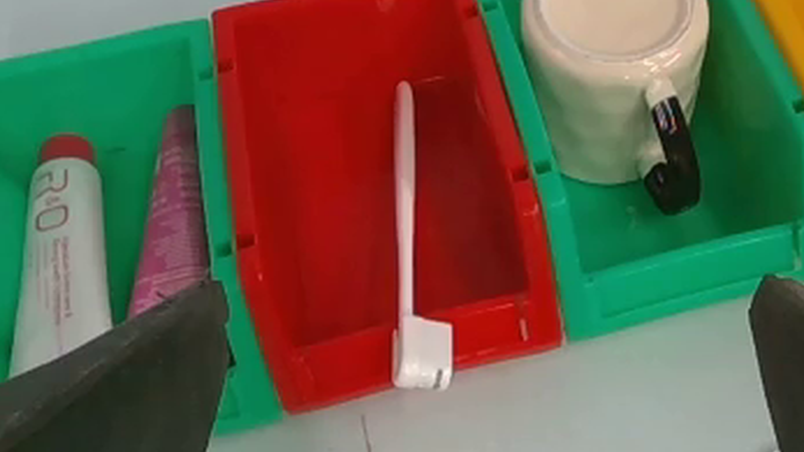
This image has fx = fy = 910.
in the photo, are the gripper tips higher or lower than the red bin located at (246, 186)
lower

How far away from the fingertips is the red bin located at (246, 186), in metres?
0.251 metres

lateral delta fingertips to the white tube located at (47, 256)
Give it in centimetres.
20.3 centimetres to the left

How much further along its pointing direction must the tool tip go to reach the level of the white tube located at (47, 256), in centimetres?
14.6 centimetres

